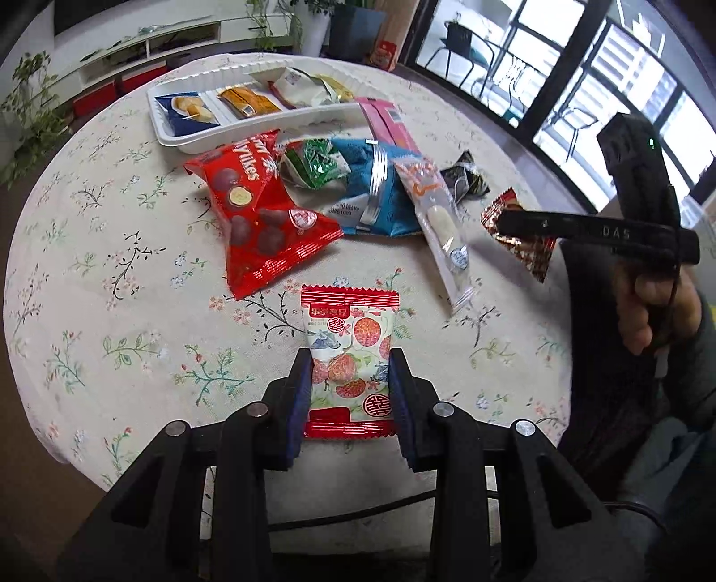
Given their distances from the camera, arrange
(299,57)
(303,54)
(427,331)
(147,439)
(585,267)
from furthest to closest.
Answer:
(303,54)
(299,57)
(585,267)
(427,331)
(147,439)

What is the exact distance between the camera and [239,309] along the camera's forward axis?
15.5cm

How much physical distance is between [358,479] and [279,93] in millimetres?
386

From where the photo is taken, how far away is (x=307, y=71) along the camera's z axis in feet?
1.132

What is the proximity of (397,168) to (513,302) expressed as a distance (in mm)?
143

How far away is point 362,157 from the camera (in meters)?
0.188

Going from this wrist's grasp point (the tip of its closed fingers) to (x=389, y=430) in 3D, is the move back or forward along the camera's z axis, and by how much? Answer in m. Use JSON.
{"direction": "back", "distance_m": 0.024}

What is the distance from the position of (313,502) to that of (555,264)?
31.3cm

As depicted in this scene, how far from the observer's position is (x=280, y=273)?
165mm

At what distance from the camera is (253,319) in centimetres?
15.4

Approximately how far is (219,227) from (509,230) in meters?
0.218

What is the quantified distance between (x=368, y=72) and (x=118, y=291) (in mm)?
540

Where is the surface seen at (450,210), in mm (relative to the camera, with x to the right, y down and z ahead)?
(72, -54, 183)

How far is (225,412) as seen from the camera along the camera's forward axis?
0.407 feet

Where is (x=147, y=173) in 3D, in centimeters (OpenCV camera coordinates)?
(-18.7, -10.5, 19.0)

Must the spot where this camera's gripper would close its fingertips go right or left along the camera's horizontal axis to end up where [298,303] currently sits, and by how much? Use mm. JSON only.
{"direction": "left", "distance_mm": 30}

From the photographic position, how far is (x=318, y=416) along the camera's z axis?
10.7 cm

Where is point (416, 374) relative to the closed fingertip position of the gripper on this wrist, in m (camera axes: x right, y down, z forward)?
(0.041, 0.018, 0.027)

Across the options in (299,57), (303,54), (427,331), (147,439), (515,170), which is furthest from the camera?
(303,54)

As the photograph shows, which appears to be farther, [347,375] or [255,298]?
[255,298]

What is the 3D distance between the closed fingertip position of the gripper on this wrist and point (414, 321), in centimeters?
6.3

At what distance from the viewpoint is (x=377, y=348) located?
0.113 metres

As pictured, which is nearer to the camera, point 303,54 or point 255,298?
point 255,298

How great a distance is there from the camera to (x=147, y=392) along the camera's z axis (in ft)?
0.381

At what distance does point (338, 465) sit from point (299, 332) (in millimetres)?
78

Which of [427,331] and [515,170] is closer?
[427,331]

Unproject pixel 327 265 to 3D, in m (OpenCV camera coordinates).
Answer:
(-0.014, -0.014, 0.183)
